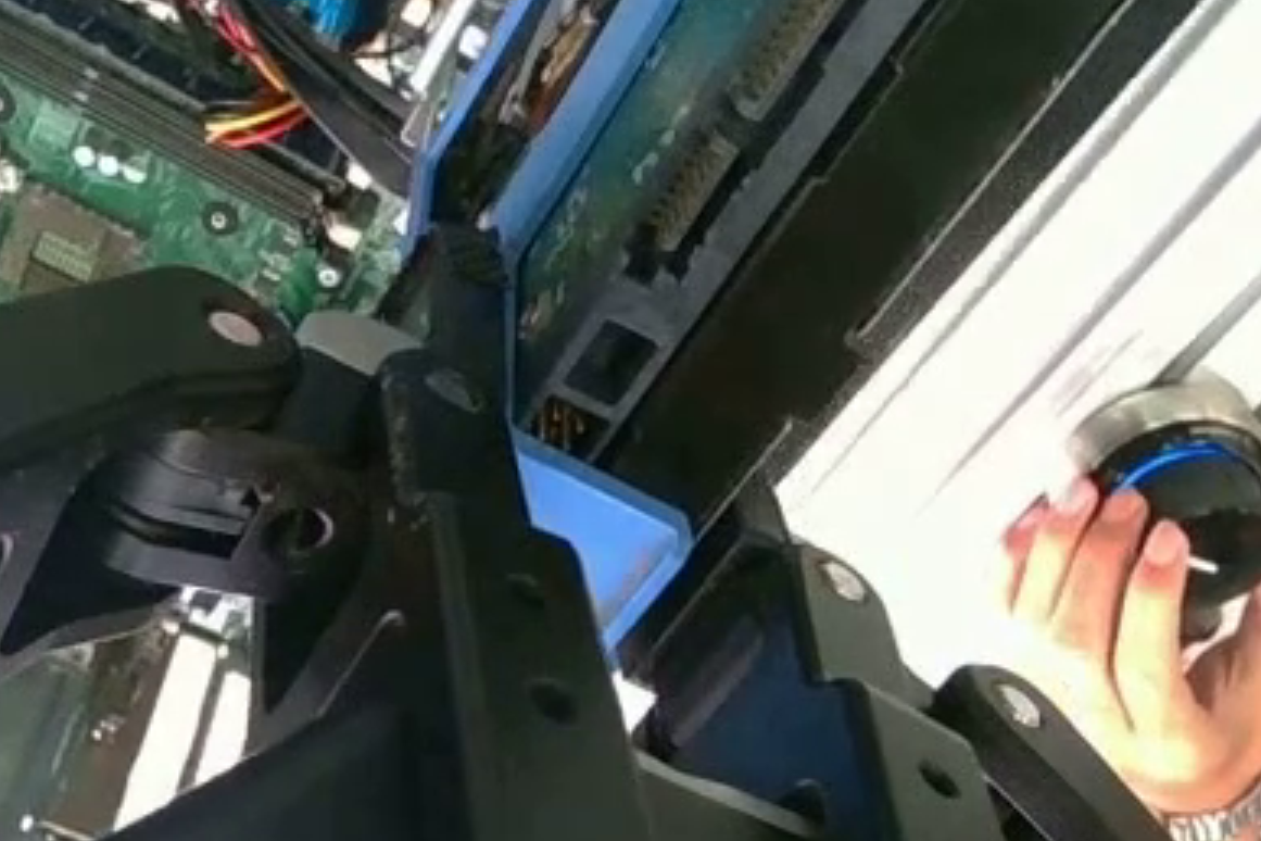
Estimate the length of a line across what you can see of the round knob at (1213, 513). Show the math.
Actual size ≈ 7.4 cm
Opposite edges: (1136, 391), (1257, 581)
Size in pixels = √((1257 - 1136)² + (581 - 391)²) = 225 px
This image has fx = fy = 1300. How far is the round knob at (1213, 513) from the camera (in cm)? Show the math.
Distance from the camera = focal length · actual size / size in pixels = 1300 · 7.4 / 225 = 42.8 cm
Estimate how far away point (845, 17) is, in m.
0.110
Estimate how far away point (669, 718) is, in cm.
12.6
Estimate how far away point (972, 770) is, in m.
0.096
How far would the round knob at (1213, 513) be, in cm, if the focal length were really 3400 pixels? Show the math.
Distance from the camera = focal length · actual size / size in pixels = 3400 · 7.4 / 225 = 111.8 cm
